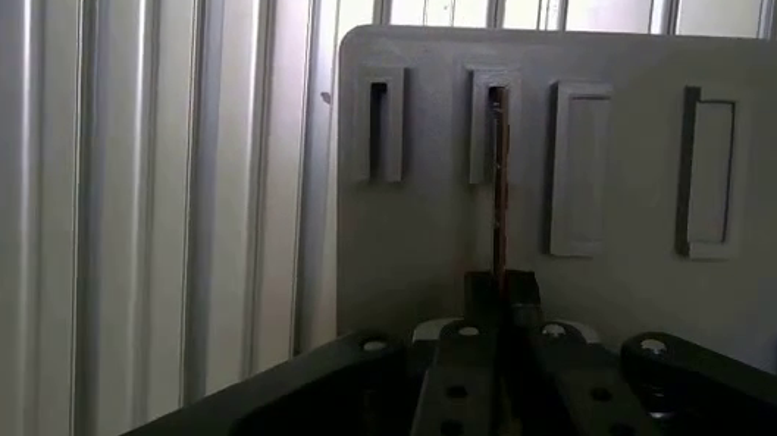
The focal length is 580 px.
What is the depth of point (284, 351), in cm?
21.3
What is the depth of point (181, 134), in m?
0.205
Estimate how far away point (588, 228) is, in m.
0.195
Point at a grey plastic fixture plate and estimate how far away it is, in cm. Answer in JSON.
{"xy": [663, 216], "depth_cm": 20.3}
